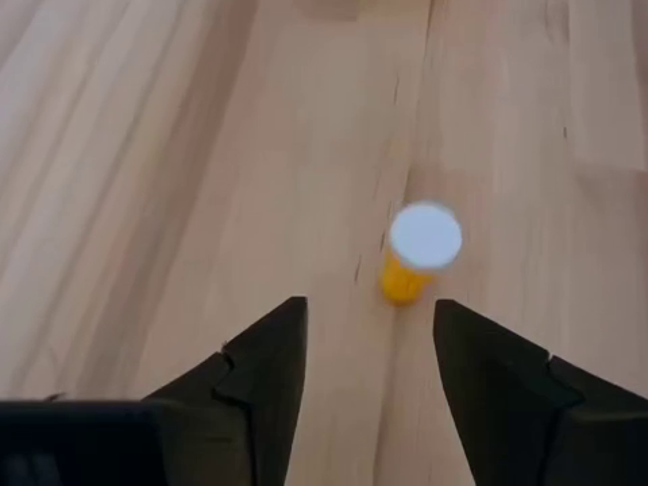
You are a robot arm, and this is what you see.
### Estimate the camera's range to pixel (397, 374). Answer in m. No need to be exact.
Pixel (397, 374) sits about 0.19 m away.

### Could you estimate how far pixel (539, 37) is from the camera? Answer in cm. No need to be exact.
Its depth is about 28 cm.

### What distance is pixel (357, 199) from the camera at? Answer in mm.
I'd estimate 228 mm.

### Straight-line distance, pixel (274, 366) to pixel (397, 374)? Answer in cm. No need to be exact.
About 13 cm.

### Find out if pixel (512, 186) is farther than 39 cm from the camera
no

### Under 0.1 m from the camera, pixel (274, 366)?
yes

